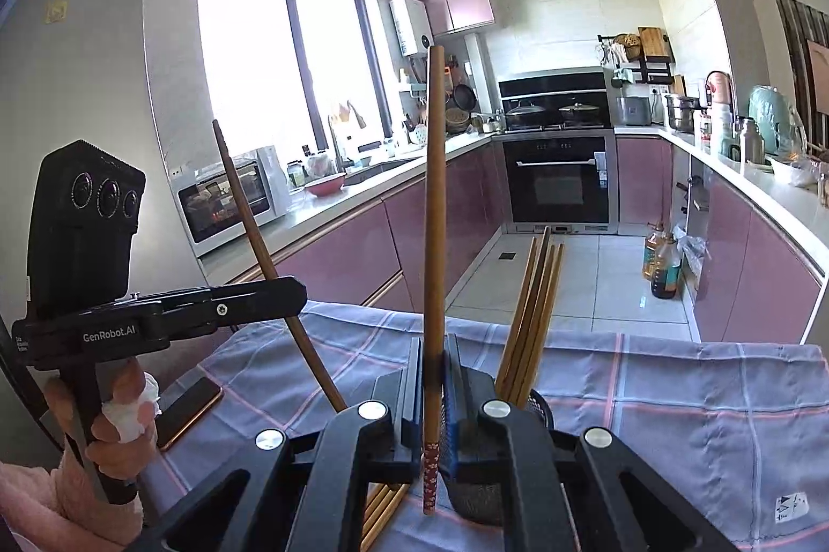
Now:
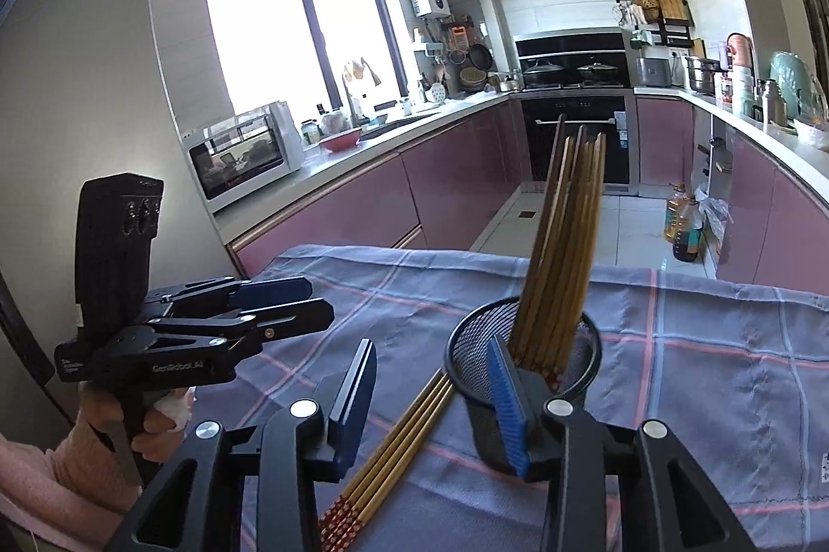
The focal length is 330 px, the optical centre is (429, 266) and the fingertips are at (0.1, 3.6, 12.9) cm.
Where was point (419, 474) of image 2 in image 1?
[402, 522]
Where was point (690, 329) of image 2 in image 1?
[650, 391]
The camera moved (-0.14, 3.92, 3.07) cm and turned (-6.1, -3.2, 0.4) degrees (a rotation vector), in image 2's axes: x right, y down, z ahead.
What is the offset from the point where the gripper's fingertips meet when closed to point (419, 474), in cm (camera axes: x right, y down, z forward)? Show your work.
Match in image 1: (402, 522)
Lens distortion: too large to triangulate
Estimated depth: about 20.3 cm
Right of the camera: about -0.7 cm
Down from the camera: about 15.0 cm
Offset = (right, down, depth) - fingertips = (-0.7, 15.0, 20.3) - (0.1, 3.6, 12.9) = (-0.8, 11.4, 7.4) cm
Between the fingers? no
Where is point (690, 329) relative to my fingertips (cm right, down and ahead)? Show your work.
Match in image 1: (650, 391)
Lens distortion: too large to triangulate
Estimated depth: about 22.5 cm
Right of the camera: about 23.6 cm
Down from the camera: about 5.8 cm
Offset = (right, down, depth) - fingertips = (23.6, 5.8, 22.5) - (0.1, 3.6, 12.9) = (23.5, 2.2, 9.6) cm
Between the fingers? no
